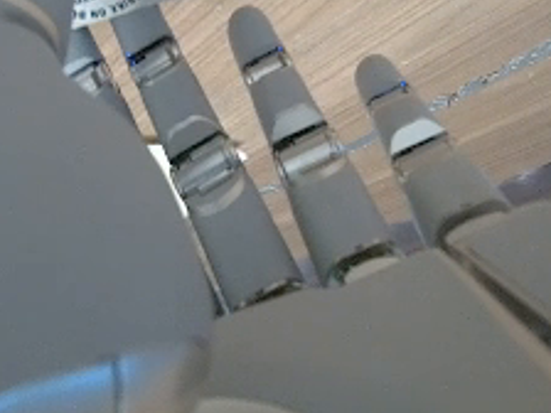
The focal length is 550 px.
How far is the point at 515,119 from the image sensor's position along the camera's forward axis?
48.0 cm

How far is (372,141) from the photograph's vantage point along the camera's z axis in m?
0.447

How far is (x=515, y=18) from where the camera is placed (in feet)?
1.087

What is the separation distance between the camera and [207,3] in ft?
0.809

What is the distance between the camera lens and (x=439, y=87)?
38.8 centimetres

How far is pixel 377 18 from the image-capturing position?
29.4 centimetres

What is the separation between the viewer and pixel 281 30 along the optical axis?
0.926ft

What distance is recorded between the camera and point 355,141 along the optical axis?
1.437 feet

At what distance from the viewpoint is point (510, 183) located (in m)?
0.637
